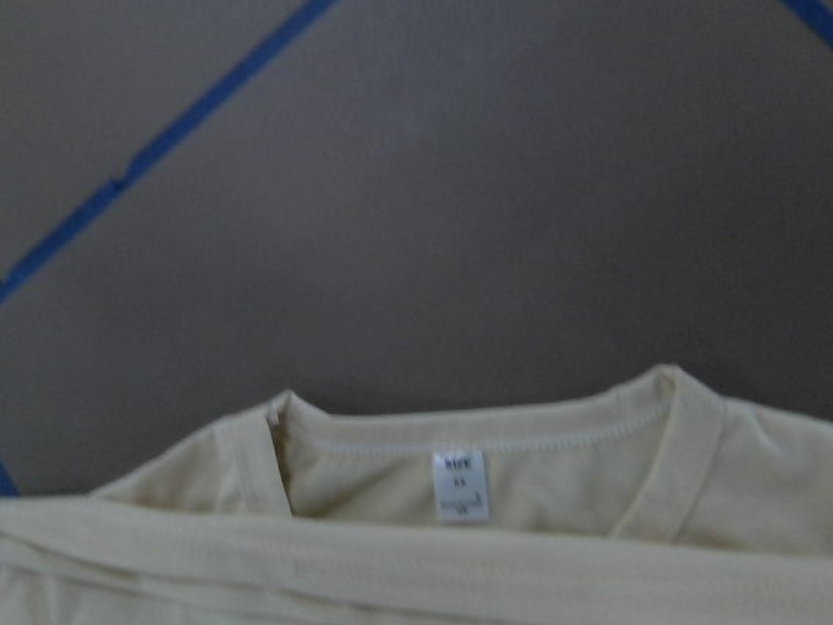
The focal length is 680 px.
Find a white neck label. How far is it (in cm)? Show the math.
Pixel: (459, 480)
Opposite edges: (458, 452), (462, 521)
Apparent size = sqrt((462 - 458)^2 + (521 - 452)^2) = 69 px
Physical size ≈ 2.7 cm
Depth = focal length * physical size / apparent size = 680 * 2.7 / 69 = 26.6 cm
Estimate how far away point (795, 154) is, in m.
0.260
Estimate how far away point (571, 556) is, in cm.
24.9
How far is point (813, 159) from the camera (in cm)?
25.9
